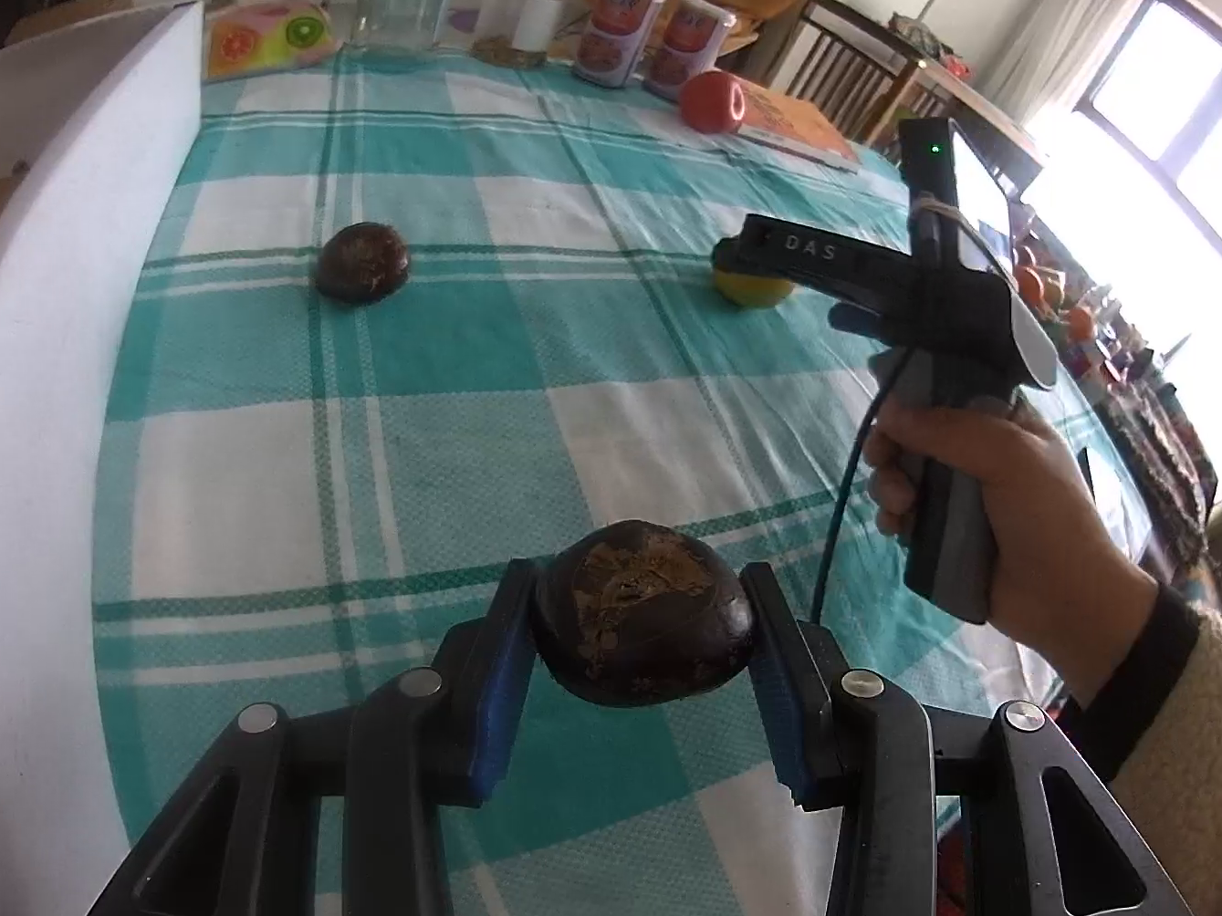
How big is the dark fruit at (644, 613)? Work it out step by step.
Real span ≈ 3.8 cm
Edge pixels: (542, 657), (735, 575)
Span in the image = √((735 − 542)² + (657 − 575)²) = 210 px
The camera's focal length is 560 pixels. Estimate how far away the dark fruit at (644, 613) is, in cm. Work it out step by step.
Depth = focal length × real span / span in the image = 560 × 3.8 / 210 = 10.1 cm
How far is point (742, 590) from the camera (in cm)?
10.1
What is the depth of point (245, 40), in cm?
29.3
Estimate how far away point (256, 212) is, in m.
0.24
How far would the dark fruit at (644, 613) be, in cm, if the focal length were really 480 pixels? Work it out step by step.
Depth = focal length × real span / span in the image = 480 × 3.8 / 210 = 8.7 cm
